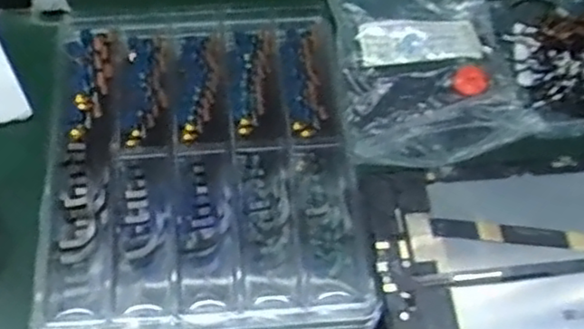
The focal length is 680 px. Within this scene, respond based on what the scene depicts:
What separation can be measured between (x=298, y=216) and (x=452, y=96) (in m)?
0.166

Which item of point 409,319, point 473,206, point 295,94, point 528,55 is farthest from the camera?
point 528,55

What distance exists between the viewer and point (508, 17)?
60.7 centimetres

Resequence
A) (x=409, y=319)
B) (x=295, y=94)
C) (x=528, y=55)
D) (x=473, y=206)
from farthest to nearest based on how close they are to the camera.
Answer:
(x=528, y=55) > (x=295, y=94) > (x=473, y=206) > (x=409, y=319)

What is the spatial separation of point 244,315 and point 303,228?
2.93 inches

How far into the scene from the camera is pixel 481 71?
56.2 centimetres

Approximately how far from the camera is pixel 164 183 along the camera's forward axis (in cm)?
48.4

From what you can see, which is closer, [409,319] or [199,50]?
[409,319]

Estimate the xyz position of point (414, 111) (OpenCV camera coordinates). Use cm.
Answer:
(9.6, -4.2, 54.2)

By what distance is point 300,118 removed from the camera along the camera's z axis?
522 millimetres

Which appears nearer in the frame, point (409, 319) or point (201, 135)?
point (409, 319)

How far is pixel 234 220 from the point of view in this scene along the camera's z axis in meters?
0.474

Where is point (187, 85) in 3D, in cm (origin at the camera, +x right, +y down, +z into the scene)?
(-8.2, -6.2, 53.4)

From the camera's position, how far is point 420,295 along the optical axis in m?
0.447

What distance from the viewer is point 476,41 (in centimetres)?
57.3

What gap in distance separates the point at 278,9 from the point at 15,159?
24.6 cm

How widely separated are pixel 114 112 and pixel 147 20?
0.299ft

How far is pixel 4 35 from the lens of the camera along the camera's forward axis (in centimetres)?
58.0

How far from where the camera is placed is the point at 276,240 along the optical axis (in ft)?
1.539

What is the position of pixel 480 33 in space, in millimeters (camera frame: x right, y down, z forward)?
(157, -109, 579)

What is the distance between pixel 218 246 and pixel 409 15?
0.846 feet

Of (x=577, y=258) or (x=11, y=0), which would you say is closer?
(x=577, y=258)

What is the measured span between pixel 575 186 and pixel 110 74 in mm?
357
